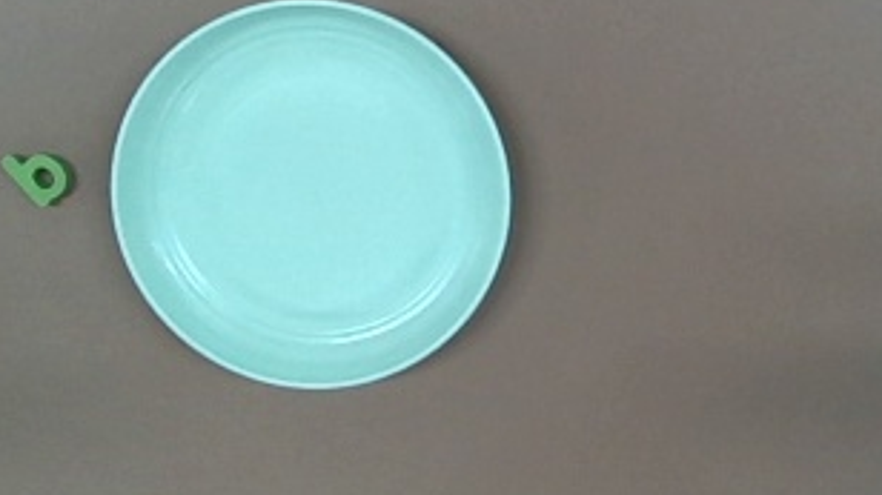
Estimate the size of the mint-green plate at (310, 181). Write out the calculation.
Real size ≈ 19.8 cm
Edge pixels: (113, 194), (508, 194)
Apparent size = 508 − 113 = 395 px
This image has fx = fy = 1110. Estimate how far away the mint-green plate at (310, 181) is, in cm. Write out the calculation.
Distance = focal length × real size ÷ apparent size = 1110 × 19.8 ÷ 395 = 55.6 cm
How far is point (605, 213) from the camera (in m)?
0.577
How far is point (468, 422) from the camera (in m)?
0.602
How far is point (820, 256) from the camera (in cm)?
58.1
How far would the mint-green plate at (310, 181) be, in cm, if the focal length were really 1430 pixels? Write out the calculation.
Distance = focal length × real size ÷ apparent size = 1430 × 19.8 ÷ 395 = 71.7 cm
